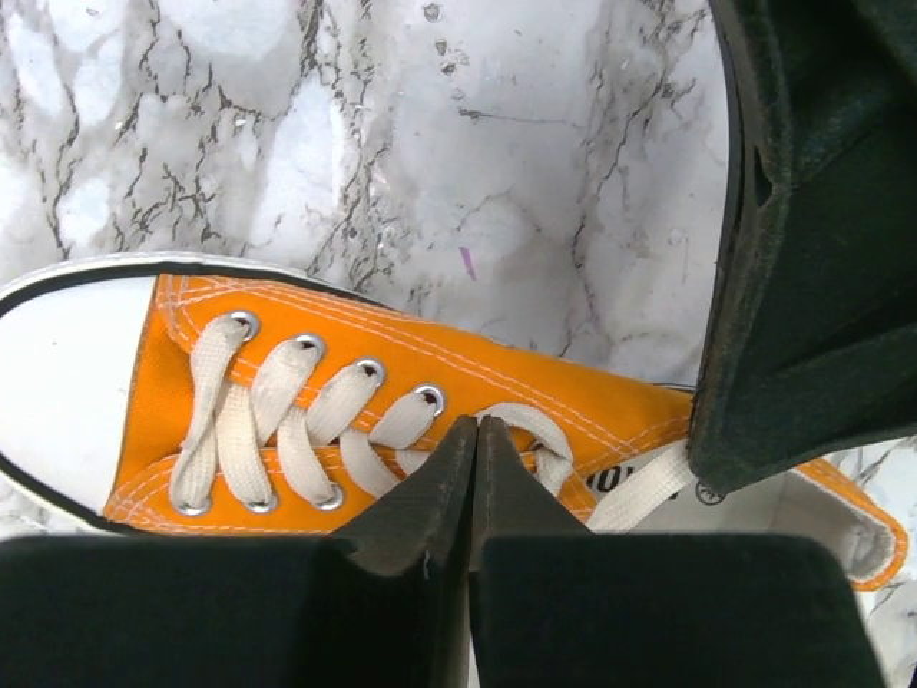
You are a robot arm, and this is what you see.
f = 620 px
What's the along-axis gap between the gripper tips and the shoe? 0.5 centimetres
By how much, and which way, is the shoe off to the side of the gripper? left 6.7 centimetres
